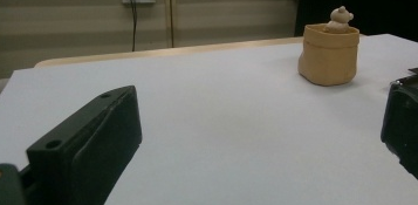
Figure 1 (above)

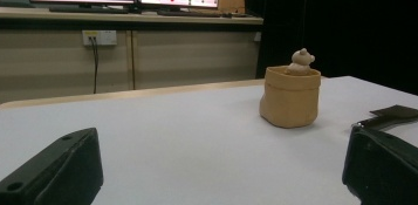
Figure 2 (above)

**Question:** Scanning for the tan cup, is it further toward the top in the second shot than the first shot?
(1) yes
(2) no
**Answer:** (2)

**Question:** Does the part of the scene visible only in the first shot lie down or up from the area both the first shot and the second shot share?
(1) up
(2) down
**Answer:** (2)

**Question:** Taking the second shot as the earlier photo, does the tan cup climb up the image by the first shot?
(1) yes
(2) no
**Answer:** (1)

